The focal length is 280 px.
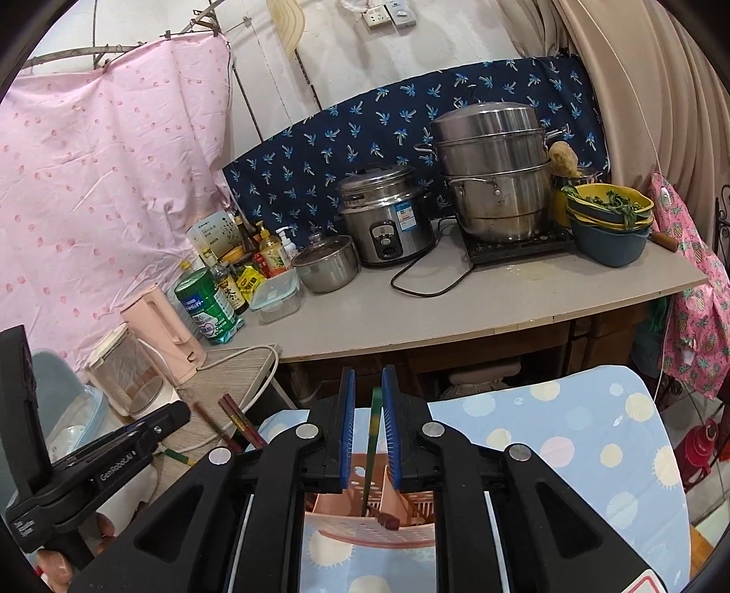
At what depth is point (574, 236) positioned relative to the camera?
0.53 m

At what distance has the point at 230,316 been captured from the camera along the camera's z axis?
75.8cm

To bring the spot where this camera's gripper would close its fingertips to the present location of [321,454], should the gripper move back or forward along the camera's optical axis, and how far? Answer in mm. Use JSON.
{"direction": "back", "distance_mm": 58}

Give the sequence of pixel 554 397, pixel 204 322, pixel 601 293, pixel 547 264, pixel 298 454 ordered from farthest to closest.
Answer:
pixel 204 322 → pixel 547 264 → pixel 601 293 → pixel 554 397 → pixel 298 454

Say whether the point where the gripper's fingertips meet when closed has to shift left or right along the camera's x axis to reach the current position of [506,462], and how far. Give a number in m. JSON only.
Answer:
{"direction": "right", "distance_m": 0.036}

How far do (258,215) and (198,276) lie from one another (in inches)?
19.54

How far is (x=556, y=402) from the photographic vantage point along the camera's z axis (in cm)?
31.9

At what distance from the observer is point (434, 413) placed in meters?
0.40

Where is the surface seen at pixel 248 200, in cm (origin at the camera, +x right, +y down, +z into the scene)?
(-49.4, -43.9, 104.6)

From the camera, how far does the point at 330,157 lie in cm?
88.8

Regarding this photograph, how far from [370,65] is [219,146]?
67.0 centimetres

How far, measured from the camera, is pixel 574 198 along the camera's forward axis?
468mm

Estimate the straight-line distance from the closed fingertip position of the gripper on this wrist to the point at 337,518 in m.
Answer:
0.14

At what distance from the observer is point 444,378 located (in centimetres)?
98.6

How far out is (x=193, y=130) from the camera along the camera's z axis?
747 mm

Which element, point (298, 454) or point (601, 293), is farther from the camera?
point (601, 293)

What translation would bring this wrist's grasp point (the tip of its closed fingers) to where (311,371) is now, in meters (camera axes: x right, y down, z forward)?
(-0.158, 0.147, 0.651)

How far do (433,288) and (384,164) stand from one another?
0.52 meters

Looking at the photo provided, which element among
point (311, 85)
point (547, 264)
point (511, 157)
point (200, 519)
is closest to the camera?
point (200, 519)

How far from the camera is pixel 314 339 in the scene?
0.62 m

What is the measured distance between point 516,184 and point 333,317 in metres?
0.51

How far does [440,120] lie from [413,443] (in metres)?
0.65

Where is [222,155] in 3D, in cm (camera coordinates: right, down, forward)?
(-61.0, -63.5, 95.5)

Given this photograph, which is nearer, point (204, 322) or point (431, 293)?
point (431, 293)

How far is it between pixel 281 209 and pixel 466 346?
0.87 m

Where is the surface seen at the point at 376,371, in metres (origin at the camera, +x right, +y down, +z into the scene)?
(0.024, 0.171, 0.732)
